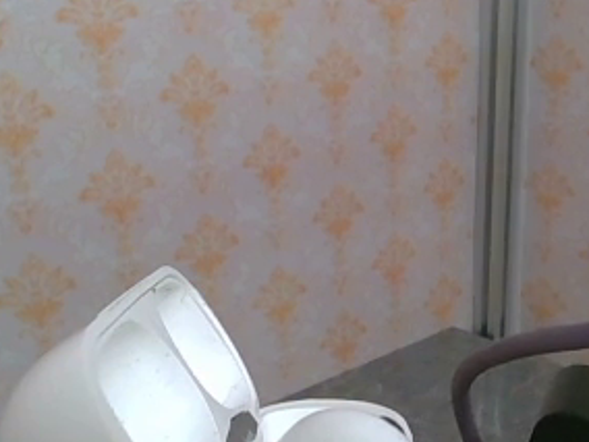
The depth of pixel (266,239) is 70.4 cm.
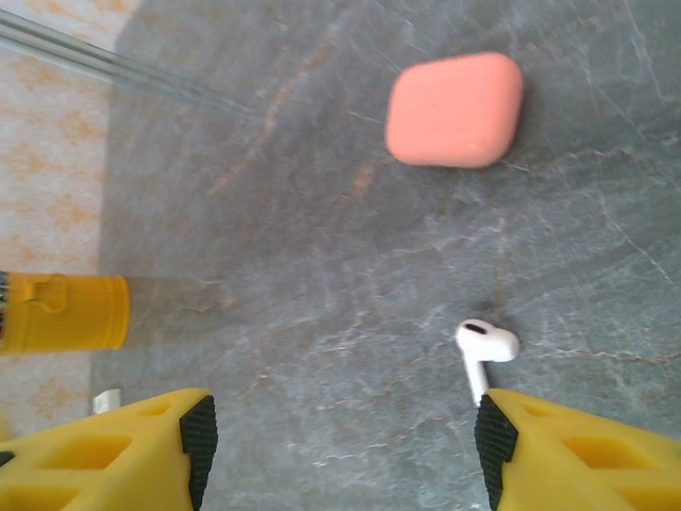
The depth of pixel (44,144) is 64.3 cm.
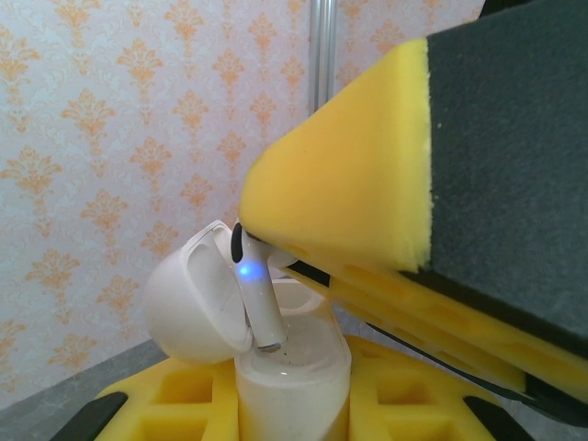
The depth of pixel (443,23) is 53.6 cm.
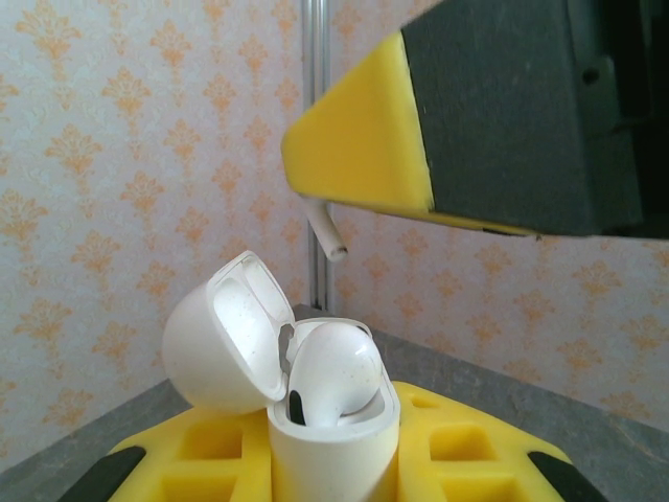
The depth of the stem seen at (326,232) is 10.8 cm.
